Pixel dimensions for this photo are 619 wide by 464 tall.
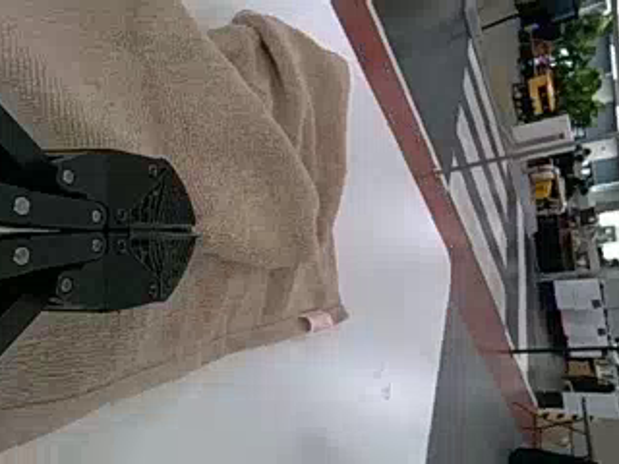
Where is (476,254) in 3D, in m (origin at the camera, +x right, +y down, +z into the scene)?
(1.760, 0.234, 4.299)

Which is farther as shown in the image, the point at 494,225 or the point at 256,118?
the point at 494,225

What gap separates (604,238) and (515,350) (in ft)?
17.436

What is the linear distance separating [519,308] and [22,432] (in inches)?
261.13

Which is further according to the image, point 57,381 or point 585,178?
point 585,178

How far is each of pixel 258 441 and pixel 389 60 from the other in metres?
3.075

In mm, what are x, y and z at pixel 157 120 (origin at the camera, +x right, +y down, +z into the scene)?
(-87, -64, 246)

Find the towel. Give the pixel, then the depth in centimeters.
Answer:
[254, 207], 26.5 centimeters

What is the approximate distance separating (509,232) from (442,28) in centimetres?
319.8

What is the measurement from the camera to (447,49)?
4.553 meters

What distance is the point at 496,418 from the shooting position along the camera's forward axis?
13.188ft

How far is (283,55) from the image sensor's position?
29.0 centimetres

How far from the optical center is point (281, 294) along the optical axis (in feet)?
1.075

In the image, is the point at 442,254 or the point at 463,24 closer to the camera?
the point at 442,254

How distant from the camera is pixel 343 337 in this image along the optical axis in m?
0.417

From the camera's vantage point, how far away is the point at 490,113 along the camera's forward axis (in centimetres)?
611.1

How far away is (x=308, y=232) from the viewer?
287 mm

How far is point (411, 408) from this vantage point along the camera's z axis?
52.1 cm
